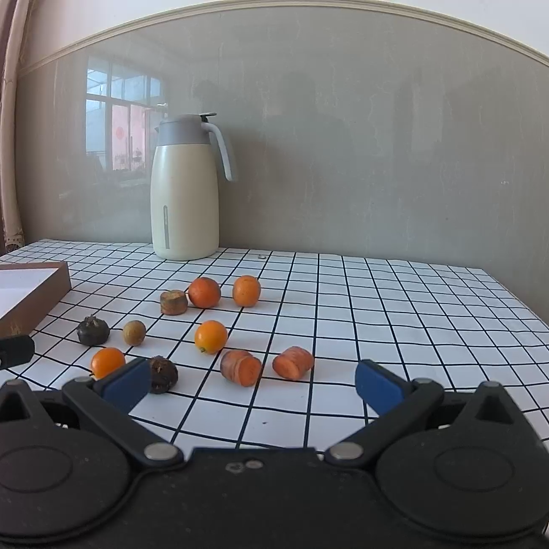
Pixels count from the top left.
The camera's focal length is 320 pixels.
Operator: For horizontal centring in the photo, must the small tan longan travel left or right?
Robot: right
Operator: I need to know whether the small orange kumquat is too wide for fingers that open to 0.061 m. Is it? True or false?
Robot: false
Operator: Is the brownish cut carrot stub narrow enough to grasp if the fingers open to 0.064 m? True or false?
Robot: true
